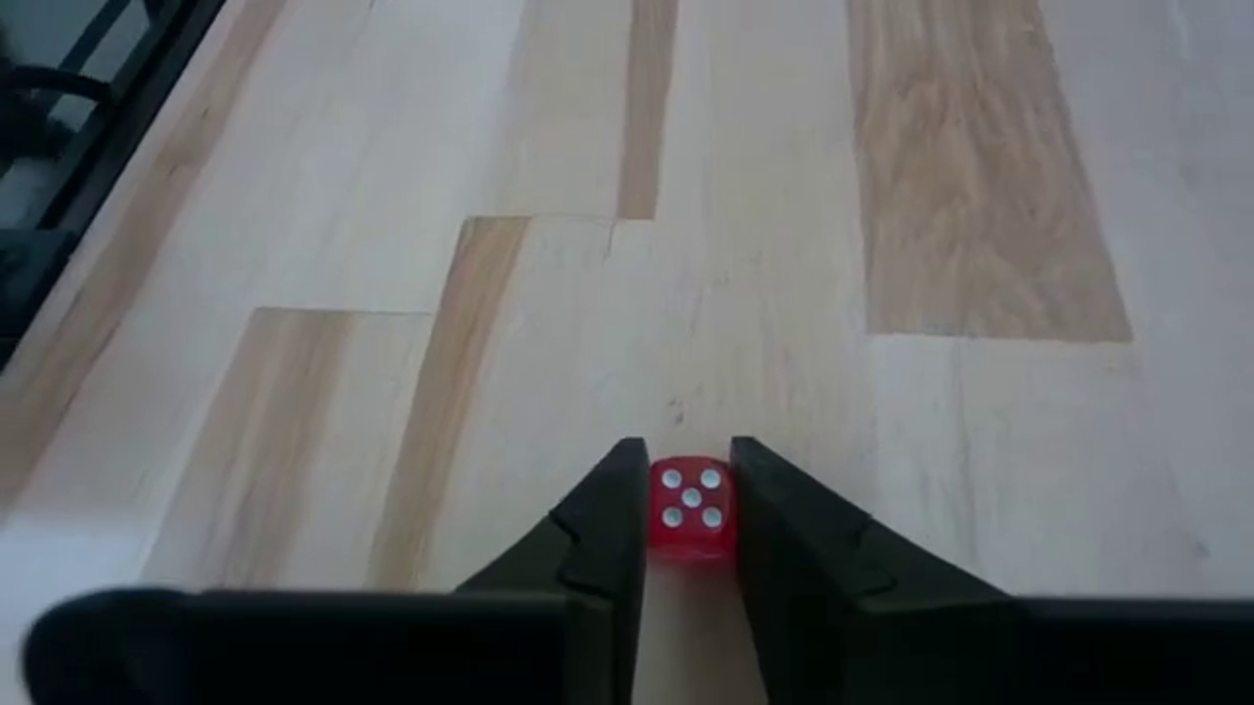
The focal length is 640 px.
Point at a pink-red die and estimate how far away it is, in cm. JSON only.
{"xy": [690, 480], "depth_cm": 10.0}
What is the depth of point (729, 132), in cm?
14.0
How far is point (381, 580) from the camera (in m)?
0.108
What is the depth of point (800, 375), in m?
0.114
